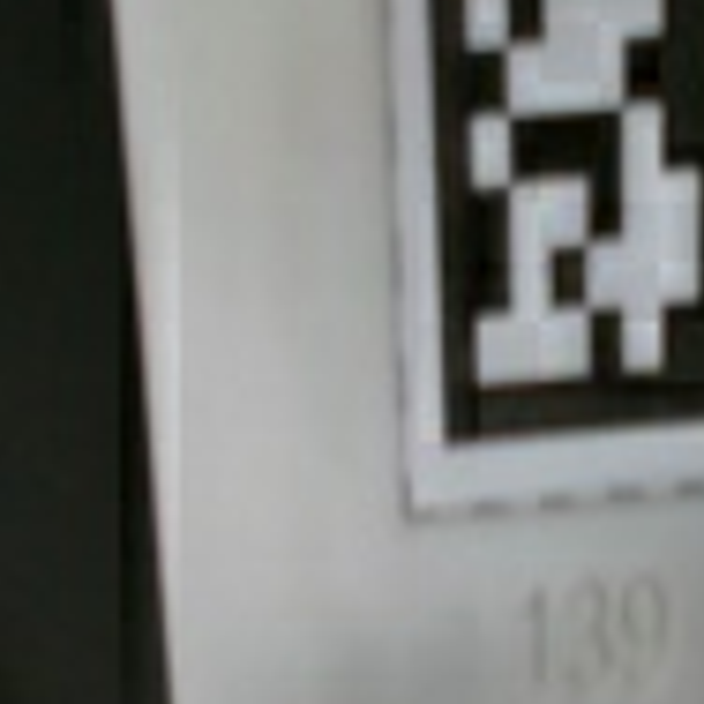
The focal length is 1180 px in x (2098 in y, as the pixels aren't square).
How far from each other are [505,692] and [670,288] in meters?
0.026

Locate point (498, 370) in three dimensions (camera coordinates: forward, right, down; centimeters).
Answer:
(10.6, 1.3, 0.1)

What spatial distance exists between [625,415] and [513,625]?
0.015 metres

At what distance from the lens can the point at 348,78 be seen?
0.342 feet

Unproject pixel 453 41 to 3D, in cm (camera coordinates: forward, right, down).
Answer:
(10.3, 0.9, -1.5)

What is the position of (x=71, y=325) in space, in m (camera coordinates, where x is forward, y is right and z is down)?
(0.113, -0.025, -0.001)

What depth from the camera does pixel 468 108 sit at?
0.103 m

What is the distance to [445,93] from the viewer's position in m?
0.103

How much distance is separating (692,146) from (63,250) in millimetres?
56

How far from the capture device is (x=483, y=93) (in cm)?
10.3

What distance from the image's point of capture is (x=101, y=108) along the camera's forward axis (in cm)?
11.0

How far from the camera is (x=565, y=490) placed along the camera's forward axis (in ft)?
0.350

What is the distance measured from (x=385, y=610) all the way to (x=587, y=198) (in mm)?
29

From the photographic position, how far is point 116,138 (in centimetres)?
11.0

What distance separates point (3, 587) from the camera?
0.117m

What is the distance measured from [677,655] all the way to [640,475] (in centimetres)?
1.1

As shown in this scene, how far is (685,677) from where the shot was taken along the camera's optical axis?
0.108 meters
